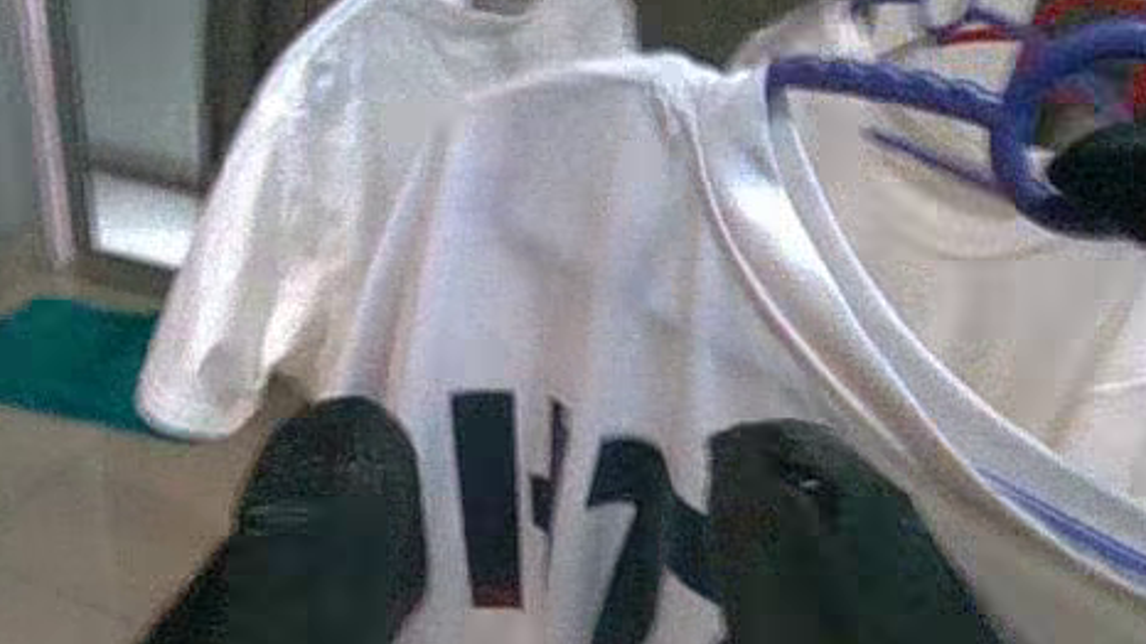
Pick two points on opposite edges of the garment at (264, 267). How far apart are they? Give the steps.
Real span ≈ 30.8 cm
Opposite edges: (141, 406), (490, 13)
Span in the image = √((490 − 141)² + (406 − 13)²) = 526 px
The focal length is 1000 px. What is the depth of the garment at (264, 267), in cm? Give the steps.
Depth = focal length × real span ÷ span in the image = 1000 × 30.8 ÷ 526 = 58.6 cm
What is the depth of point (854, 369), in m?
0.221
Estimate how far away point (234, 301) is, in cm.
53.4
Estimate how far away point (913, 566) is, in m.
0.073
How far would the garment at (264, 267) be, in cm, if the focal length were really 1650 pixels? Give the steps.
Depth = focal length × real span ÷ span in the image = 1650 × 30.8 ÷ 526 = 96.6 cm
